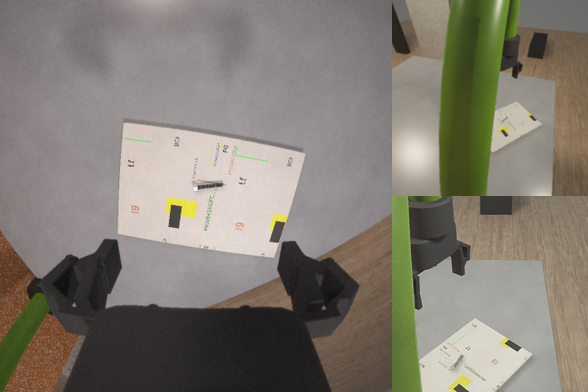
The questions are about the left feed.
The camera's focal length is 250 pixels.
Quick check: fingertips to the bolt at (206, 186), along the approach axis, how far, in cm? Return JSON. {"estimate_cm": 18.2}
